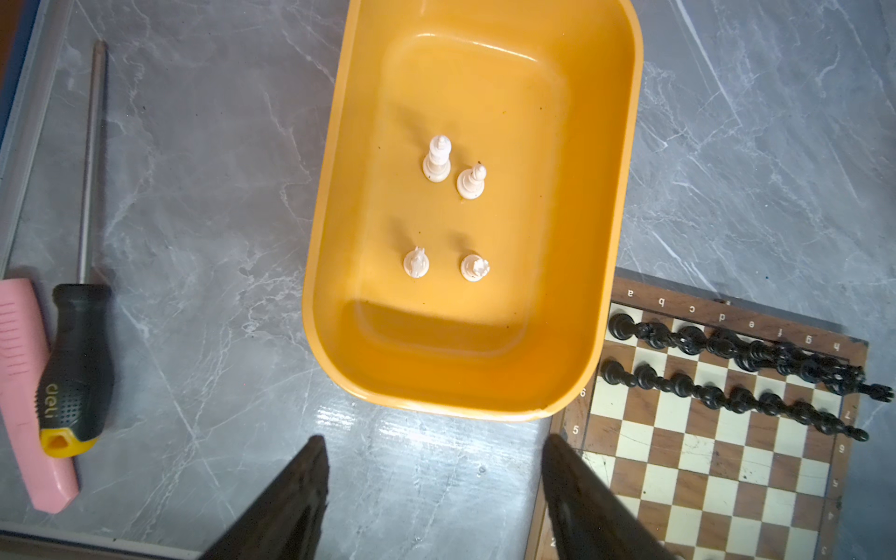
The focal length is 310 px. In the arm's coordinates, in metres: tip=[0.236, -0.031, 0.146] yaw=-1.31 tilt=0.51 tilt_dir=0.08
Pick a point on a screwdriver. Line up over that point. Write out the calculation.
Screwdriver: at (73, 397)
Going straight down, the gripper lands at: (415, 362)
Gap right in the picture ≈ -0.203 m
Gap up in the picture ≈ -0.014 m
Picture right, in the arm's axes = (cos(yaw), sin(yaw)) = (cos(-1.31), sin(-1.31)) = (0.258, -0.966)
Picture up, in the arm's axes = (-sin(yaw), cos(yaw)) = (0.966, 0.258)
Move = gap right × picture right + gap up × picture up = -0.203 × (0.258, -0.966) + (-0.014) × (0.966, 0.258) = (-0.066, 0.192) m
Target = tip + move = (0.236, -0.031) + (-0.066, 0.192) = (0.170, 0.161) m
Distance to move = √((-0.066)² + 0.192²) = 0.203 m
Lined up before the move (within 0.02 m)? 0.203 ≥ 0.02, so no
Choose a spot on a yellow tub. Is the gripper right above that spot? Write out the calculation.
Yellow tub: at (518, 76)
Going straight down, the gripper lands at: (415, 362)
Gap right in the picture ≈ 0.078 m
Gap up in the picture ≈ 0.195 m
Picture right, in the arm's axes = (cos(yaw), sin(yaw)) = (cos(-1.31), sin(-1.31)) = (0.258, -0.966)
Picture up, in the arm's axes = (-sin(yaw), cos(yaw)) = (0.966, 0.258)
Move = gap right × picture right + gap up × picture up = 0.078 × (0.258, -0.966) + 0.195 × (0.966, 0.258) = (0.208, -0.025) m
Target = tip + move = (0.236, -0.031) + (0.208, -0.025) = (0.444, -0.056) m
Distance to move = √(0.208² + (-0.025)²) = 0.209 m
Lined up (within 0.02 m)? 0.209 ≥ 0.02, so no
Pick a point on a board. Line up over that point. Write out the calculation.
Board: at (729, 483)
Going straight down, the gripper lands at: (415, 362)
Gap right in the picture ≈ 0.238 m
Gap up in the picture ≈ -0.092 m
Picture right, in the arm's axes = (cos(yaw), sin(yaw)) = (cos(-1.31), sin(-1.31)) = (0.258, -0.966)
Picture up, in the arm's axes = (-sin(yaw), cos(yaw)) = (0.966, 0.258)
Move = gap right × picture right + gap up × picture up = 0.238 × (0.258, -0.966) + (-0.092) × (0.966, 0.258) = (-0.027, -0.254) m
Target = tip + move = (0.236, -0.031) + (-0.027, -0.254) = (0.209, -0.285) m
Distance to move = √((-0.027)² + (-0.254)²) = 0.255 m
Lined up before the move (within 0.02 m)? 0.255 ≥ 0.02, so no
